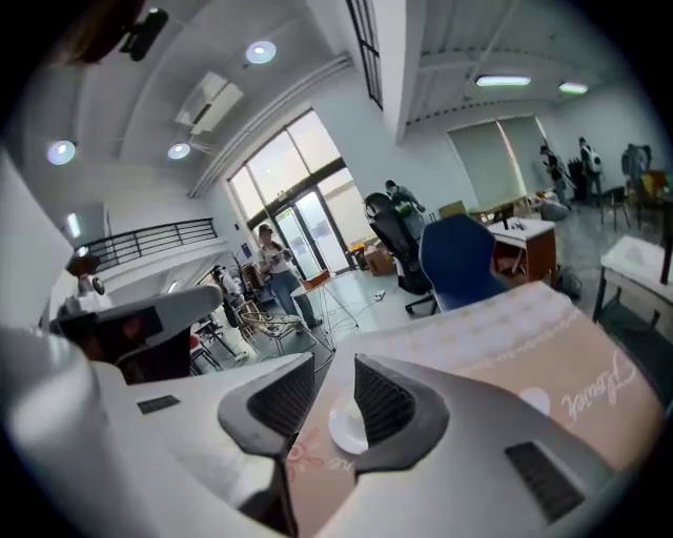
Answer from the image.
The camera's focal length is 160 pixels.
Camera distance of point [344, 161] in cm? ~302 cm
hey which is further back, point [313, 143] or point [310, 317] point [313, 143]
Compare the depth of point [249, 241] and point [354, 131]; which is closer to the camera? point [354, 131]
What's the as-the-crow-flies distance from point [354, 131] to point [310, 317] in cm? ~374 cm
Checking: how far is point [262, 301] from my camera right now in cm? ~428 cm
Estimate the distance between the camera and point [243, 185]. (Unit: cm) ~398 cm
How much distance lies between point [262, 301] and point [313, 143], point to point in cm? ~437 cm
